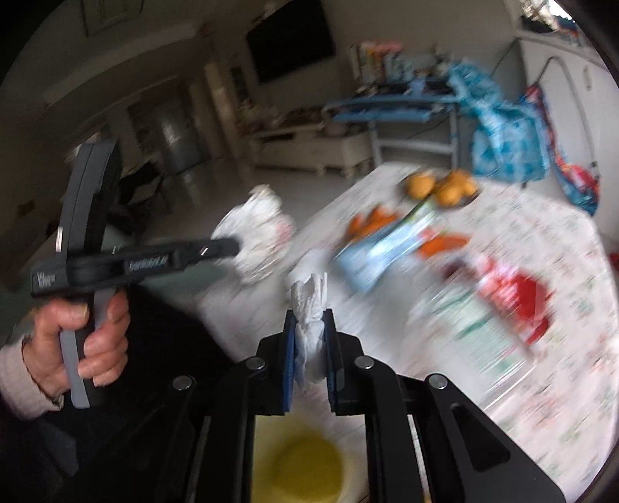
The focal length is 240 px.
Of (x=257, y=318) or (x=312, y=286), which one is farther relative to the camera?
(x=257, y=318)

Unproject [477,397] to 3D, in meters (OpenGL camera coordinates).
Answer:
(0.130, -0.106, -0.126)

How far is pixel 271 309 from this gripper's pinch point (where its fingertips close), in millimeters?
138

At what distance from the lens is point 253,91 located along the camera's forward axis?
239.4cm

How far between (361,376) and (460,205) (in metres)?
0.360

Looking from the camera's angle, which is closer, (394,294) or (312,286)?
(312,286)

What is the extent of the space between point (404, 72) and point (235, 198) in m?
1.689

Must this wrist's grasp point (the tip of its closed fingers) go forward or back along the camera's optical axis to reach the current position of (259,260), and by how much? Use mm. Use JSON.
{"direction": "forward", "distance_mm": 73}

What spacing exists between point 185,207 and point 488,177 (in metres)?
2.621

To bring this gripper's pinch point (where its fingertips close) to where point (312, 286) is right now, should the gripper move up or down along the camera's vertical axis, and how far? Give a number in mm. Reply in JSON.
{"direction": "up", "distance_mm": 23}

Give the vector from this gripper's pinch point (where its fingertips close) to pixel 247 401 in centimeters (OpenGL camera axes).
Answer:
(-2.0, -0.5, 6.9)

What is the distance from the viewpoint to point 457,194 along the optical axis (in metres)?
0.312

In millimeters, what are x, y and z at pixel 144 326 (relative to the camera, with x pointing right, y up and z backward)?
(-208, -84, -239)

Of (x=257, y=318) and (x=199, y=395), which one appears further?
(x=257, y=318)

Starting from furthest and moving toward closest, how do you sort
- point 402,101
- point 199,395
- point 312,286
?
point 402,101 > point 312,286 > point 199,395

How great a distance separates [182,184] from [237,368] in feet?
13.239

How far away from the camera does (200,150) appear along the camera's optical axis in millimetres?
4127

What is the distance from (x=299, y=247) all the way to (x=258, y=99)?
9.578 ft

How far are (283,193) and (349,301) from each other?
1628 millimetres

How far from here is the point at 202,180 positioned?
3.104 metres

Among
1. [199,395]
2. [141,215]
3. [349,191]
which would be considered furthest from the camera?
[141,215]

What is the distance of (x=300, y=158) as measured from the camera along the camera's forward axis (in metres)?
1.911

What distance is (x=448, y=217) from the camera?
321 millimetres

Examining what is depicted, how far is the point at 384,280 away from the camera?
0.658 feet

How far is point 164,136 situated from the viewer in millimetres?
3696

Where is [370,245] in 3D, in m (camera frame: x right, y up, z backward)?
(0.056, 0.013, -0.212)

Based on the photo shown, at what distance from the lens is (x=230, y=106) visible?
10.679 feet
